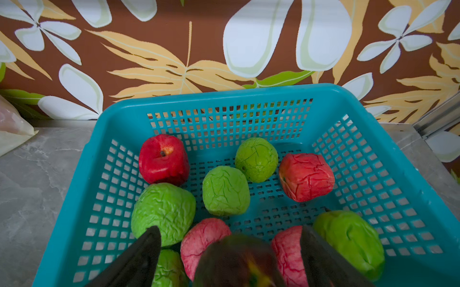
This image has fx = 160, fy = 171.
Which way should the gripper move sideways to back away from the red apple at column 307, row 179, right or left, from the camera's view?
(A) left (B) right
(A) left
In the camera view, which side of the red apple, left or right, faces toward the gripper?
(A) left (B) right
(A) left
